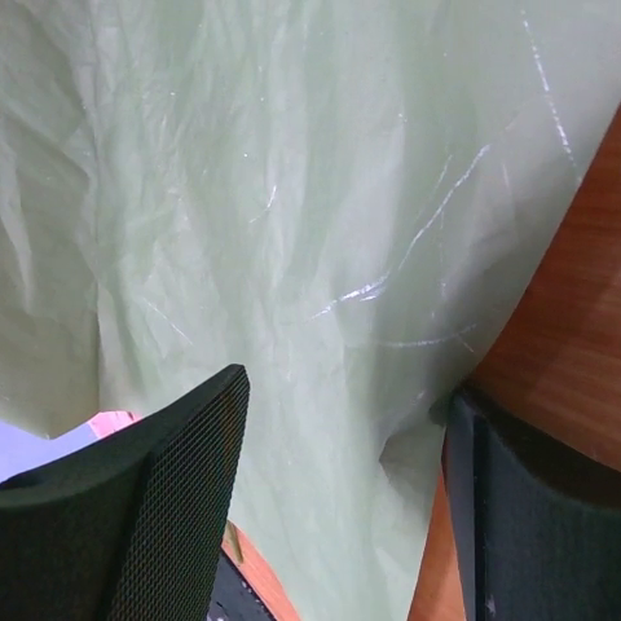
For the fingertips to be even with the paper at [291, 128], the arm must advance 6.2 cm.
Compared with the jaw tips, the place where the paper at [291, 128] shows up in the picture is higher.
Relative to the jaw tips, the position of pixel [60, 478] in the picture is lower.
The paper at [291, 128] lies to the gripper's left.
